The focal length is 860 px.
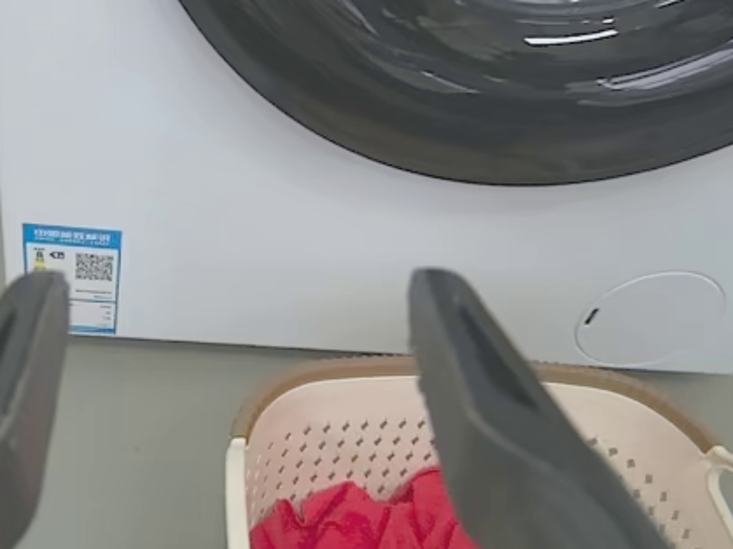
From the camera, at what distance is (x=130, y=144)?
0.505 meters

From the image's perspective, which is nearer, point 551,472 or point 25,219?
point 551,472

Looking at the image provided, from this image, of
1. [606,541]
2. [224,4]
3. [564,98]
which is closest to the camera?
[606,541]

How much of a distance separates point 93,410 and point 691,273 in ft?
1.487

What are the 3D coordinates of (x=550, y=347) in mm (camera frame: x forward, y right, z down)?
(714, 142, 56)

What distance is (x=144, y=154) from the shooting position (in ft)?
1.684

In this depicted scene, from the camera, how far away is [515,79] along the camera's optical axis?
0.506 metres

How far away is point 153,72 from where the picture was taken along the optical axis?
1.533ft

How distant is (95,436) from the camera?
59.9 cm

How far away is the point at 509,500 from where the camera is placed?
8.0cm

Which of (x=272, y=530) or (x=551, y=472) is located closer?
(x=551, y=472)

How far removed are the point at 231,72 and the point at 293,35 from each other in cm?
4.8

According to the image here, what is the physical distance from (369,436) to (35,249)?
256 mm

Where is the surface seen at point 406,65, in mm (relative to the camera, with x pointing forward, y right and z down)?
(482, 22, -120)

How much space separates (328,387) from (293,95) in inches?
6.99

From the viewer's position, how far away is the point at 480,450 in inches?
3.33

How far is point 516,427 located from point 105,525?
1.753 ft

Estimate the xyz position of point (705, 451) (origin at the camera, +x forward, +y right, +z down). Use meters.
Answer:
(0.548, 0.198, 0.103)

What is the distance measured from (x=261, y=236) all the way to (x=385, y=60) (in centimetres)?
16.3

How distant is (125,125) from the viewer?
1.616 ft

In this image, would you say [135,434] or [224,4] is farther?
[135,434]

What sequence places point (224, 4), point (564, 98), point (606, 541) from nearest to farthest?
point (606, 541) < point (224, 4) < point (564, 98)

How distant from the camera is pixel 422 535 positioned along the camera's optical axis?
21.65 inches
